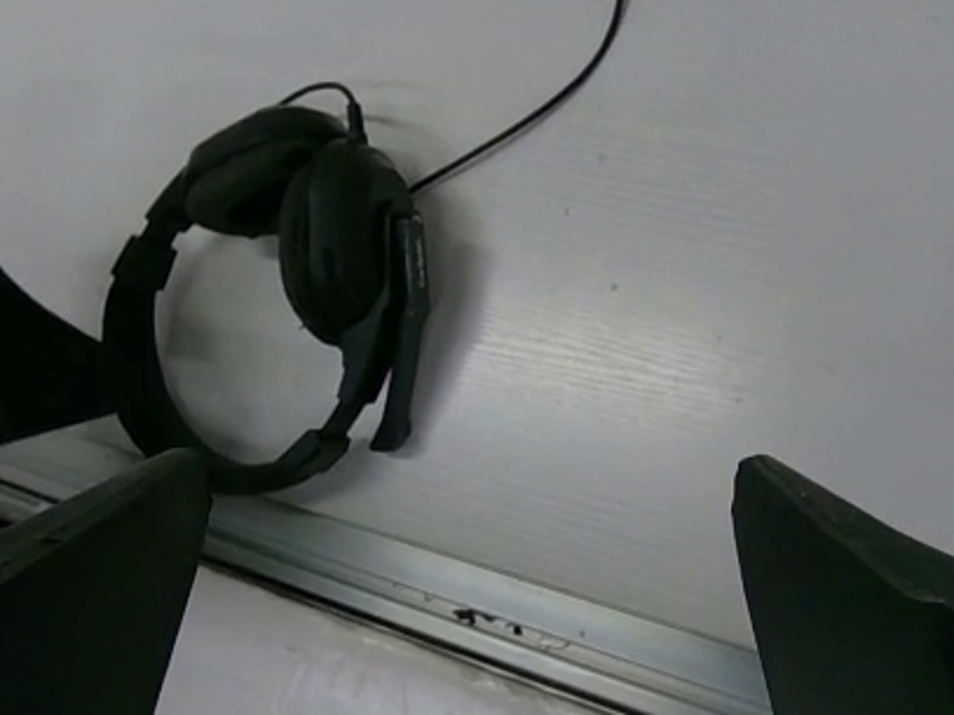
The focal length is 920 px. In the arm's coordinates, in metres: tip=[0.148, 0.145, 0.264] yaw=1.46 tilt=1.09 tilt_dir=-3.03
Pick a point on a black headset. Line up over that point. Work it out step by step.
Black headset: at (289, 174)
Where the gripper would land: (740, 501)
Offset right in the image ≈ -0.185 m
Offset up in the image ≈ 0.147 m
Image right, in the arm's axes = (cos(yaw), sin(yaw)) = (cos(1.46), sin(1.46)) = (0.111, 0.994)
Image up, in the arm's axes = (-sin(yaw), cos(yaw)) = (-0.994, 0.111)
Move = offset right × image right + offset up × image up = -0.185 × (0.111, 0.994) + 0.147 × (-0.994, 0.111) = (-0.167, -0.168) m
Goal = tip + move = (0.148, 0.145) + (-0.167, -0.168) = (-0.019, -0.023) m
Length of the move = √((-0.167)² + (-0.168)²) = 0.237 m
Lined up before moving (within 0.02 m)? 0.237 ≥ 0.02, so no
